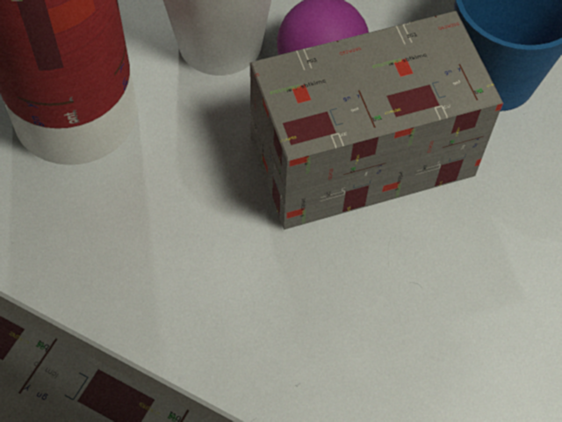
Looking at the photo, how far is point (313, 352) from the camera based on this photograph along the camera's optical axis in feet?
1.80

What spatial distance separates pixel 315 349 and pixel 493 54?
0.19m

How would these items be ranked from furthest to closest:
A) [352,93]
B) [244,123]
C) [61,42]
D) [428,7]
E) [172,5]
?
[428,7] → [244,123] → [172,5] → [352,93] → [61,42]

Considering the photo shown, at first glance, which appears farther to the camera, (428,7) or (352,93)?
(428,7)

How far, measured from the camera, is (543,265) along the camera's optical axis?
22.67 inches

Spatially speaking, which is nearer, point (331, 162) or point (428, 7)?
point (331, 162)

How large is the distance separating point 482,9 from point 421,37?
0.285ft

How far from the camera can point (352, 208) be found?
23.11 inches

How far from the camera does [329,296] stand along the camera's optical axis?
22.20 inches

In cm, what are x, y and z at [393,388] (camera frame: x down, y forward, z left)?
(9.5, 54.0, -6.1)

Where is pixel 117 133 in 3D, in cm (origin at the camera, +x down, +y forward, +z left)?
(-4.6, 59.5, 9.7)

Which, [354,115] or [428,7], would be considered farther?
[428,7]

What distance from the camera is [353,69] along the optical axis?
0.54 m

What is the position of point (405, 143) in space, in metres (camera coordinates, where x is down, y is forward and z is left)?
(-0.036, 0.538, -0.067)

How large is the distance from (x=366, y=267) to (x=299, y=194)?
61mm

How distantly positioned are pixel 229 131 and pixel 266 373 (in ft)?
0.51

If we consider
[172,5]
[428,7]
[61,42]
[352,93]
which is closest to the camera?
[61,42]

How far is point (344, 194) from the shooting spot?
0.57 metres

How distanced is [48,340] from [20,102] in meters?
0.97

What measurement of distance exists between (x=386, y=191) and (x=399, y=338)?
0.09 meters

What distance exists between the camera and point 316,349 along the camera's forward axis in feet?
1.80

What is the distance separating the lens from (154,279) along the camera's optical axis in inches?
22.32

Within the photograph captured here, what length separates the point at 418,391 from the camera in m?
0.54
